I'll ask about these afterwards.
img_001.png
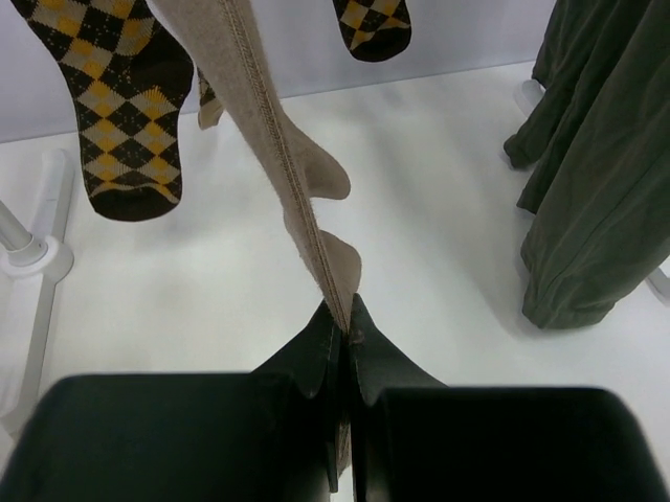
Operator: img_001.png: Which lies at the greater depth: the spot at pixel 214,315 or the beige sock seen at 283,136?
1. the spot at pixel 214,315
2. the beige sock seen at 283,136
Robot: 1
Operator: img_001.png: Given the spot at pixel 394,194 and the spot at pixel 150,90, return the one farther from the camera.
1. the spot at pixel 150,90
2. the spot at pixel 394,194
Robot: 2
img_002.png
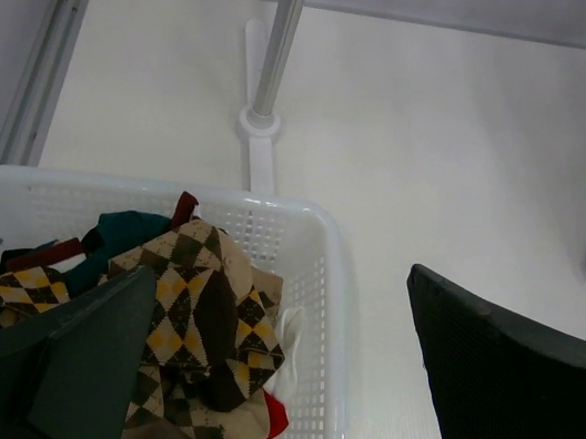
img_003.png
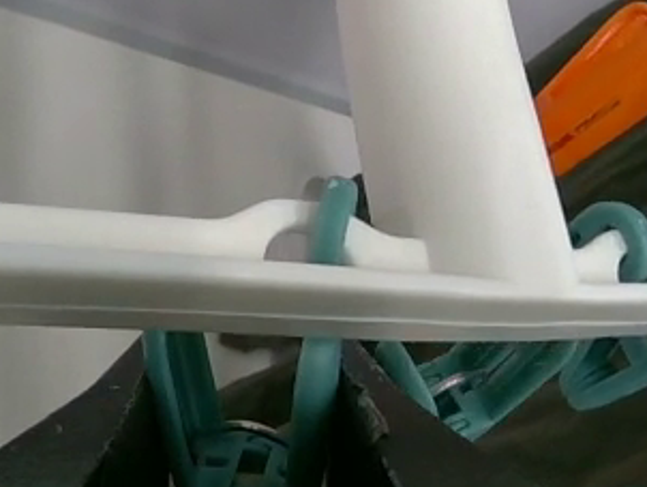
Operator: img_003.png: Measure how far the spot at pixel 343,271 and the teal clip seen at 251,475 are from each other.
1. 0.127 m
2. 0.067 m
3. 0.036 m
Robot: 3
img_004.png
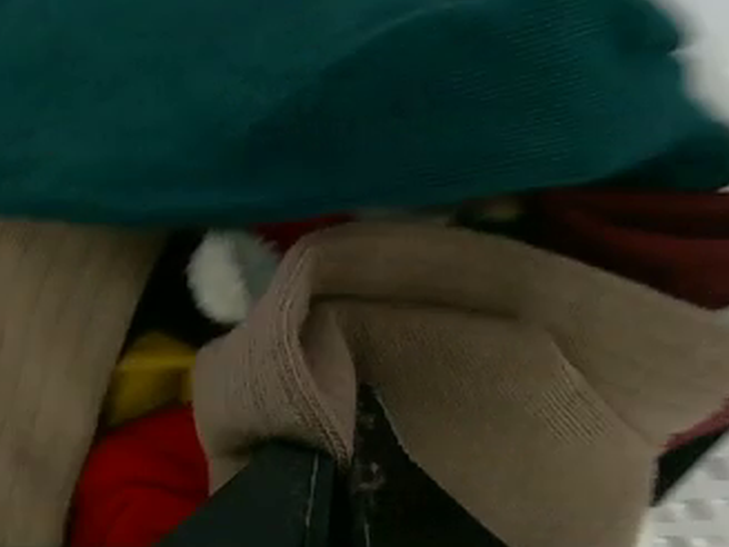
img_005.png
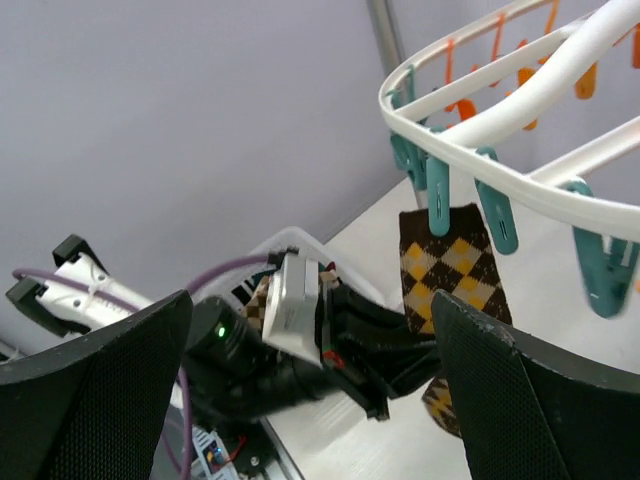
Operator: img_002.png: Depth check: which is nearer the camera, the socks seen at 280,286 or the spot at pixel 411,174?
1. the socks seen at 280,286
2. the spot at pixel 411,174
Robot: 1
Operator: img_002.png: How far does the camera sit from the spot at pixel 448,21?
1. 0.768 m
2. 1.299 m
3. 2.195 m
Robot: 1
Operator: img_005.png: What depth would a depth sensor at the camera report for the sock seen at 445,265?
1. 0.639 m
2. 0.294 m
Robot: 2
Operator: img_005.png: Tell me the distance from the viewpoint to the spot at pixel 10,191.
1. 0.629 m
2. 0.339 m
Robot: 1
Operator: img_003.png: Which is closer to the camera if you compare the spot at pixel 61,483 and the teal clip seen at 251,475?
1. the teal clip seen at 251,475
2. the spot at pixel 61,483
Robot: 2
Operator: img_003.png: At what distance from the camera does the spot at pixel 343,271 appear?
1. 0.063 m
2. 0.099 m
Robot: 2
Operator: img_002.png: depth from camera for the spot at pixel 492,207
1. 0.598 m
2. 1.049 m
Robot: 1
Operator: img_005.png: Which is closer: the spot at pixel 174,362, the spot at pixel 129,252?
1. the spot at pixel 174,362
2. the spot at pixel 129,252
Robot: 1
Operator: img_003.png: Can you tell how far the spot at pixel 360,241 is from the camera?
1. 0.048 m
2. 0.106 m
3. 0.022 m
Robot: 2
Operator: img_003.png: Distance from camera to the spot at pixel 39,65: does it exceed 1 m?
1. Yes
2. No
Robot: 2
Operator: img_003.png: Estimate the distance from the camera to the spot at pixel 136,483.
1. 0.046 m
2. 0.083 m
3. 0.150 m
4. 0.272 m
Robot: 2
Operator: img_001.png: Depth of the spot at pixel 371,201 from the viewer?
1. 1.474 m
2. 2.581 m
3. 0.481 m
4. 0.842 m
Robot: 3
